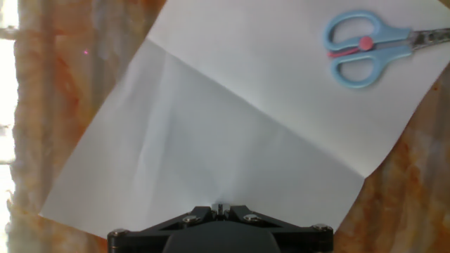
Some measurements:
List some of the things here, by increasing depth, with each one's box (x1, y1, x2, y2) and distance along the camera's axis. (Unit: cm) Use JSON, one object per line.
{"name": "light blue scissors", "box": [324, 11, 450, 88], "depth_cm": 24.3}
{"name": "white sheet of paper", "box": [41, 0, 450, 237], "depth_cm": 25.4}

